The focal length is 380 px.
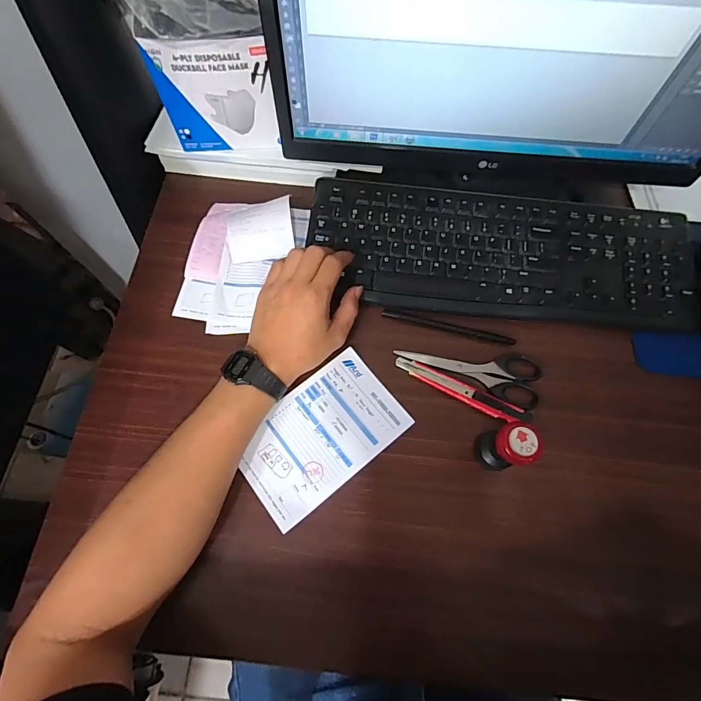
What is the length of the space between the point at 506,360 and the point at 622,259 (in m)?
0.183

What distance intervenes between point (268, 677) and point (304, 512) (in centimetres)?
23.6

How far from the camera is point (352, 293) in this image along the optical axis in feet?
1.325

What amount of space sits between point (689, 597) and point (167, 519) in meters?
0.457

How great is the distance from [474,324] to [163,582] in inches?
14.83

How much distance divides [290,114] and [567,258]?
0.335 metres

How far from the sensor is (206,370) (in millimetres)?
411

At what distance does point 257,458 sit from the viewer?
1.232 feet

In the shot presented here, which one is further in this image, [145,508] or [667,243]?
[667,243]

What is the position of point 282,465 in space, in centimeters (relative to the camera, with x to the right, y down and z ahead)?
(-6.6, 11.3, 37.4)

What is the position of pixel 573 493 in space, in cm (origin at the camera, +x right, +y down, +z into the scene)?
(21.6, 13.9, 36.9)

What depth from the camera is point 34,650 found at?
254 millimetres

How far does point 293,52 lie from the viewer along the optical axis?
0.324m

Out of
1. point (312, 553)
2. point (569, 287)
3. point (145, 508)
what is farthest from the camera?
point (569, 287)

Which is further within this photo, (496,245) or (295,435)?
(496,245)

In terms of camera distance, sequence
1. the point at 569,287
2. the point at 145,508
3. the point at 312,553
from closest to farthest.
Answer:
the point at 145,508
the point at 312,553
the point at 569,287

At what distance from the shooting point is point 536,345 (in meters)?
0.422

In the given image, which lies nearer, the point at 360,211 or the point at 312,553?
the point at 312,553

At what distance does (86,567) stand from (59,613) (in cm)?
3.0

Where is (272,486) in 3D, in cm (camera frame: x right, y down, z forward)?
(-7.5, 13.0, 36.4)

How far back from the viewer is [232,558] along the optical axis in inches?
13.55

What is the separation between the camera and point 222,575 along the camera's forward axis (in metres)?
0.338

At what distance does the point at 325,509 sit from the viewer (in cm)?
36.2
